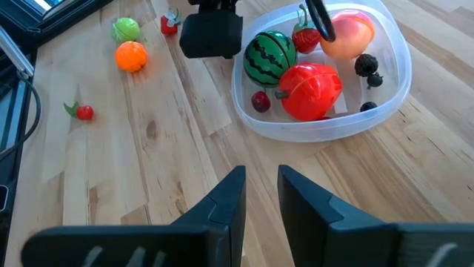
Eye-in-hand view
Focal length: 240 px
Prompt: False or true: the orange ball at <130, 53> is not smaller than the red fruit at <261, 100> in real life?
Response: true

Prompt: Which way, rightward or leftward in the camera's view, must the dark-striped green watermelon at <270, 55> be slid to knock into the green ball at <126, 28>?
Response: leftward

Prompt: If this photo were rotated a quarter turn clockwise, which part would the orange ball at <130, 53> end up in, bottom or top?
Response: top

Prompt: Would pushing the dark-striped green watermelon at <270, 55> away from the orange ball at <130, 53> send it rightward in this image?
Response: yes

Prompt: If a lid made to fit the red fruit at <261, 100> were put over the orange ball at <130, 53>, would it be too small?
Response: yes

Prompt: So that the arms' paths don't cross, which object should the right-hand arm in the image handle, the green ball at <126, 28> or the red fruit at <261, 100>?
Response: the red fruit

